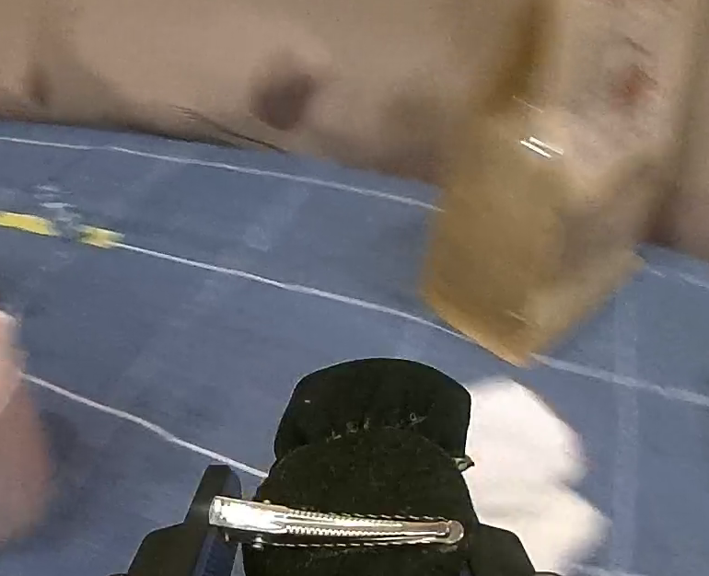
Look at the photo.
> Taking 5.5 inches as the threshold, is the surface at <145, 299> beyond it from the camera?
yep
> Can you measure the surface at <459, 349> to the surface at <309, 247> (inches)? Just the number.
4.9
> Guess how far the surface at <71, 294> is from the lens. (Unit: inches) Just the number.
13.0
